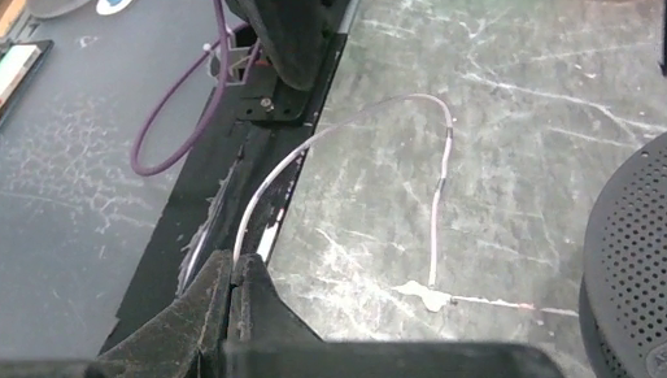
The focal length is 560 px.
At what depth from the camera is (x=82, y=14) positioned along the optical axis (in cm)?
75.6

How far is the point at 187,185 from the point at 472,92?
0.259m

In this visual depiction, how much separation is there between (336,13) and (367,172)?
201 mm

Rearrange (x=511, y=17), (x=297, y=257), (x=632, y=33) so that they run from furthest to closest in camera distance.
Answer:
1. (x=511, y=17)
2. (x=632, y=33)
3. (x=297, y=257)

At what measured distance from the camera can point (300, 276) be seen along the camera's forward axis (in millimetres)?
425

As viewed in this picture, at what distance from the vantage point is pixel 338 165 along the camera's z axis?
475mm

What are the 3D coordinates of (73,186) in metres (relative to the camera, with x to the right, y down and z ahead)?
(-0.271, -0.003, 0.557)

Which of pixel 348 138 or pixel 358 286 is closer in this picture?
pixel 358 286

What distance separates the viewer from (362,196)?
1.475 feet

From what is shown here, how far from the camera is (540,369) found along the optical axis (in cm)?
3.5

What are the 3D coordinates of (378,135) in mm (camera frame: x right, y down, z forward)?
(35, -44, 479)

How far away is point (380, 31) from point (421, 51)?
0.053m

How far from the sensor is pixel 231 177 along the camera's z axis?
496mm

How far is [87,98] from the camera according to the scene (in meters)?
0.639

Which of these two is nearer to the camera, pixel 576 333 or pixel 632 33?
pixel 576 333

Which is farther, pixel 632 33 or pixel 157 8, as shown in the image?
pixel 157 8

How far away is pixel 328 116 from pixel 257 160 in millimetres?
75

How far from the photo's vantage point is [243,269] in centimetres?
12.5

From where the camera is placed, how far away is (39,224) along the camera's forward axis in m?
0.543

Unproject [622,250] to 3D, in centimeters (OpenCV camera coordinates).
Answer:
(14.4, 3.1, 30.3)

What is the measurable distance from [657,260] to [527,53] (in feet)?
0.775

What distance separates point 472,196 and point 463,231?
0.095 ft

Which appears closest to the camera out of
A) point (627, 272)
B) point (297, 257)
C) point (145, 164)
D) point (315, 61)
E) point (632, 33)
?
point (315, 61)
